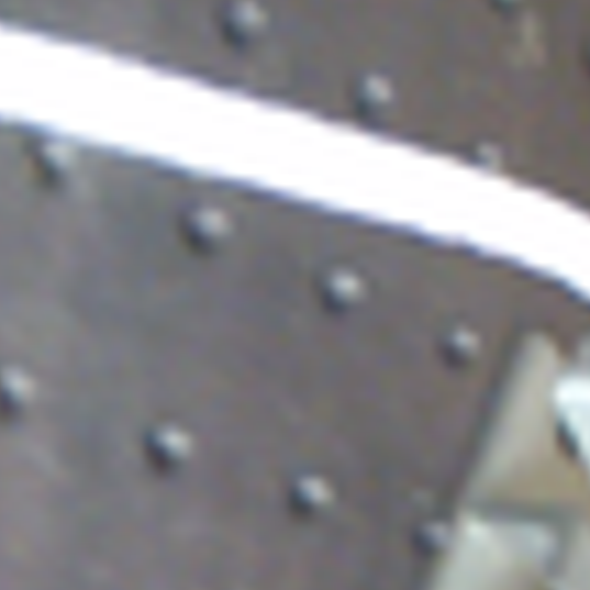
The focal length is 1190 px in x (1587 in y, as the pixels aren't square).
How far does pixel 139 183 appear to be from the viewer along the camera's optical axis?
172 mm

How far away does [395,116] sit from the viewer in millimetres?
197

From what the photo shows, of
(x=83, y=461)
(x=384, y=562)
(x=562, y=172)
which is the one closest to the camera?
(x=83, y=461)

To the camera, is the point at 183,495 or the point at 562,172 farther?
the point at 562,172

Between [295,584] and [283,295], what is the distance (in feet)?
0.11

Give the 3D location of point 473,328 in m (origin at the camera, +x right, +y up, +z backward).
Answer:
(0.031, -0.004, -0.204)

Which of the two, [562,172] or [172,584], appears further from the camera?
[562,172]

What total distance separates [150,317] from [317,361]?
29mm

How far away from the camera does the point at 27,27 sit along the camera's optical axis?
0.16 m

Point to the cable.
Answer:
[128, 105]

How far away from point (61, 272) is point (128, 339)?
0.041ft

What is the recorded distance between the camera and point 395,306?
0.640 feet

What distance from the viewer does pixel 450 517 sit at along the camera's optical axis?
19.9cm

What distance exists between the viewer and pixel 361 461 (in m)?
0.19

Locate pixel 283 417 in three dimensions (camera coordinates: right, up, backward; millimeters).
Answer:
(-2, -14, -183)

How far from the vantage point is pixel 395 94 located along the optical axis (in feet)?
0.65

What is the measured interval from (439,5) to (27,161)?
78 mm

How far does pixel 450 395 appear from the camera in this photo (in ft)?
0.66
